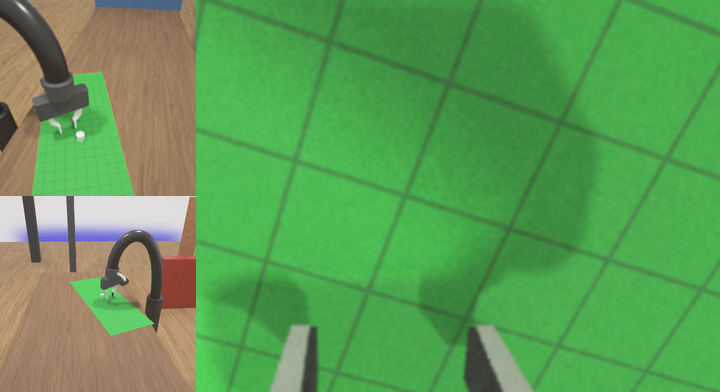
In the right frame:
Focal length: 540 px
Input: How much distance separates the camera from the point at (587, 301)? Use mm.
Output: 144
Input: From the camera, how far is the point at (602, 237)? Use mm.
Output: 138
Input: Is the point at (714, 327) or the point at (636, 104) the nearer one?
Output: point at (636, 104)
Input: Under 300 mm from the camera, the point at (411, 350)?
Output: yes
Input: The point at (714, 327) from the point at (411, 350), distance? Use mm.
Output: 78
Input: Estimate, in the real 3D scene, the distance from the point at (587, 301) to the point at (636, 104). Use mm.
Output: 48
